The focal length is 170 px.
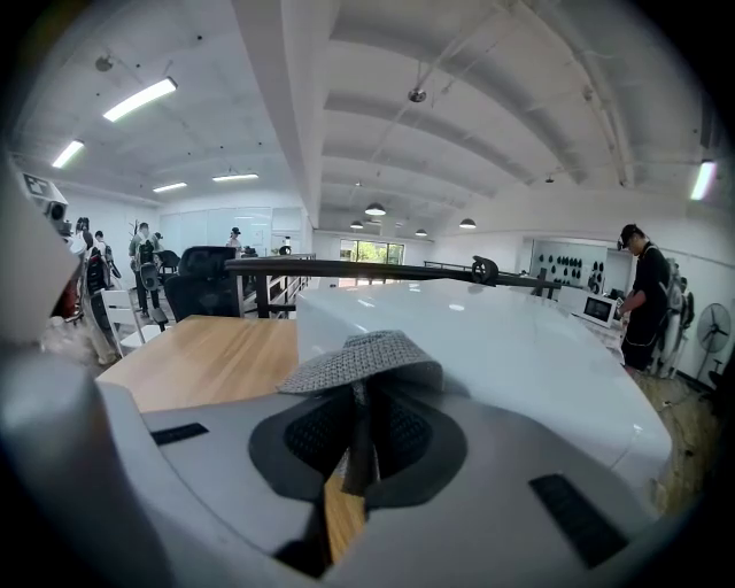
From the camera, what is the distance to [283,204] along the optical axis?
457.5 cm

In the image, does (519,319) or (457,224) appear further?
(457,224)

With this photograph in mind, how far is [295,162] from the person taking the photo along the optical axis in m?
1.790

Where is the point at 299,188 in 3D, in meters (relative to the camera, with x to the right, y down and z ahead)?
(-1.208, -1.866, 2.751)

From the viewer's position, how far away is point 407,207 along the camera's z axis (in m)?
5.701

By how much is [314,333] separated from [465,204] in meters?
7.174

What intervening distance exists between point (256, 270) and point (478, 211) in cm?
662.9

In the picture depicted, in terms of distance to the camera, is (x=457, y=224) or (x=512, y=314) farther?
(x=457, y=224)

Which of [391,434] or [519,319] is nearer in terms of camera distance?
[391,434]

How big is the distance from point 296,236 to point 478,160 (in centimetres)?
538.9

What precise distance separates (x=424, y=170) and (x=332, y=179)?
263.9 centimetres

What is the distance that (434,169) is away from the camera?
3.946 metres

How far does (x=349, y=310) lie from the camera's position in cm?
14.9

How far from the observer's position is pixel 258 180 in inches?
155.86

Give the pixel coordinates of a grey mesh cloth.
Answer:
[362,360]

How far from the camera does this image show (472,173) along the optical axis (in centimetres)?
375.6

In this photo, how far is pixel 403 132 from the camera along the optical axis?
2.818 metres

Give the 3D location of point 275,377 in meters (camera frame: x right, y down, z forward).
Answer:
(-0.232, 0.216, 0.387)
